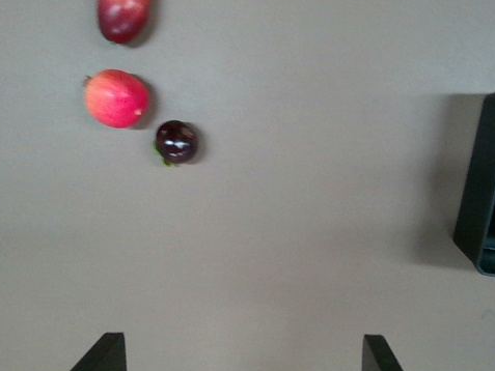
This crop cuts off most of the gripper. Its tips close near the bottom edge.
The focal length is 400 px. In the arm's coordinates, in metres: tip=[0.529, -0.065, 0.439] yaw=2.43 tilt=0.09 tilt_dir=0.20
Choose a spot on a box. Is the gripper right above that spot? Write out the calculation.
Box: pixel (489, 189)
Where the gripper would land: (278, 198)
Gap right in the picture ≈ 0.267 m
Gap up in the picture ≈ 0.021 m
Picture right, in the arm's axes = (cos(yaw), sin(yaw)) = (cos(2.43), sin(2.43)) = (-0.757, 0.653)
Picture up, in the arm's axes = (-sin(yaw), cos(yaw)) = (-0.653, -0.757)
Move = gap right × picture right + gap up × picture up = 0.267 × (-0.757, 0.653) + 0.021 × (-0.653, -0.757) = (-0.216, 0.158) m
Goal = tip + move = (0.529, -0.065) + (-0.216, 0.158) = (0.313, 0.093) m
Length of the move = √((-0.216)² + 0.158²) = 0.268 m
Lined up (within 0.02 m)? 0.268 ≥ 0.02, so no
